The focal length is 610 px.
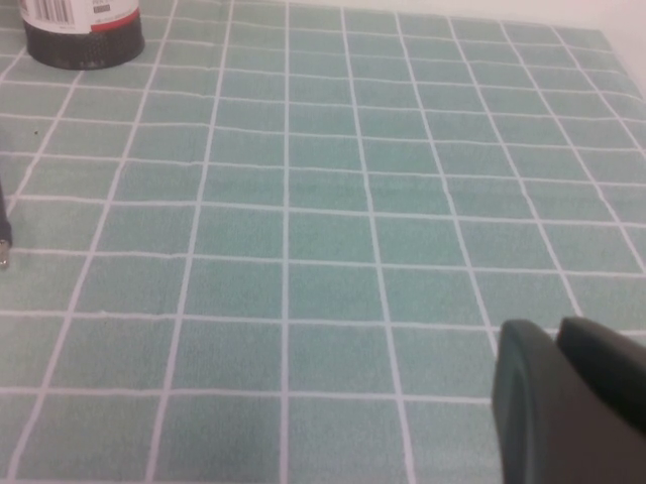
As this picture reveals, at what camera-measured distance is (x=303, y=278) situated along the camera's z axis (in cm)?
30.9

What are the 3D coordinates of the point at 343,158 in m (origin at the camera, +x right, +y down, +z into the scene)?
(0.014, -0.062, 0.391)

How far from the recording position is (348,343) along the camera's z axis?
0.281m

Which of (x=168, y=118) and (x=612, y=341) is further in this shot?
(x=168, y=118)

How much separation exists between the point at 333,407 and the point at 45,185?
0.690ft

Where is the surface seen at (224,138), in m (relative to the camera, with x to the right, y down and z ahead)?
(-0.062, -0.075, 0.395)

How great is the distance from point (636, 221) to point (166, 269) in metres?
0.274

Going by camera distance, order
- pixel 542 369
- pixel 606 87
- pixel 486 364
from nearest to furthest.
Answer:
pixel 542 369
pixel 486 364
pixel 606 87

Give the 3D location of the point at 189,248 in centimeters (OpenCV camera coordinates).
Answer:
(-6.8, -0.3, 31.8)

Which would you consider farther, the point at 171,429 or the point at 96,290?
the point at 96,290

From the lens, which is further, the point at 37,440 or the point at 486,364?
the point at 486,364

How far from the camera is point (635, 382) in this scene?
90 mm

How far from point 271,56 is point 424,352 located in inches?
11.78

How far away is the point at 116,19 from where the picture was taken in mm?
437

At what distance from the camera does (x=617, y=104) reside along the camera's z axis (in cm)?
47.5

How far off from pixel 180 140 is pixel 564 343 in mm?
325

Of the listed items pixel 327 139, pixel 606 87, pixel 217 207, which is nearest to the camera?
pixel 217 207

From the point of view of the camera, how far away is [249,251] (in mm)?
321

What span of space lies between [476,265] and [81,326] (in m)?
0.199

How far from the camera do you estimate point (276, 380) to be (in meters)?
0.263

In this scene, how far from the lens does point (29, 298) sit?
11.24 inches

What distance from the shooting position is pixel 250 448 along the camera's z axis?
0.787 feet

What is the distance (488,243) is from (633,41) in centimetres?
36.0
